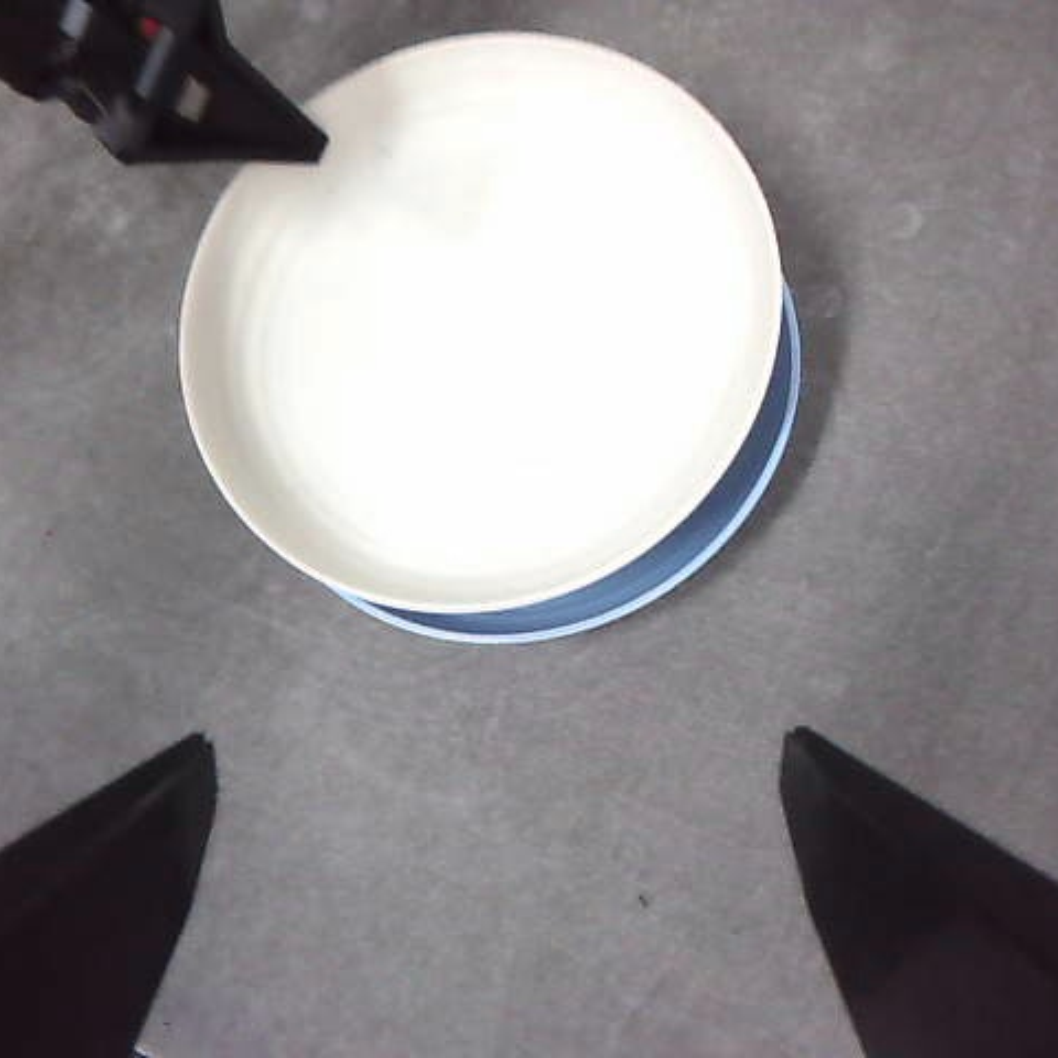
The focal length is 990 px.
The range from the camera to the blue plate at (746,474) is 32.8 cm.
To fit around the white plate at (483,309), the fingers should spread 20.1 cm.
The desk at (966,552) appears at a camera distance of 32.5 cm.
